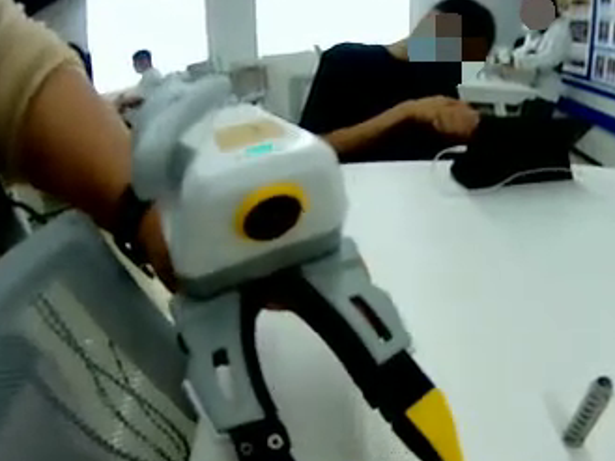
Operator: Can you tell me which is farther away, point (311,258) or point (253,2)?
Robot: point (253,2)
Operator: Taking depth into account, what's the distance between point (311,258) and point (253,2)? No need to be exact. Don't use digits.
Robot: four thousand eight hundred millimetres
Operator: Distance of point (305,376) from the lens? No need to be exact. Don't use digits.
Robot: two hundred seventy-four millimetres
Operator: Q: distance between point (382,13) and point (270,432)? No need to be exact. Don't use digits.
Robot: four thousand seven hundred nineteen millimetres
Operator: How much farther than point (270,432) is point (382,13) from the camera? No need to be exact. Don't use digits.
Robot: three thousand eight hundred sixty-seven millimetres
Operator: How far is point (101,135) from me, looking through this camera? No need to be exact. Don't use digits.
Robot: two hundred thirty-seven millimetres
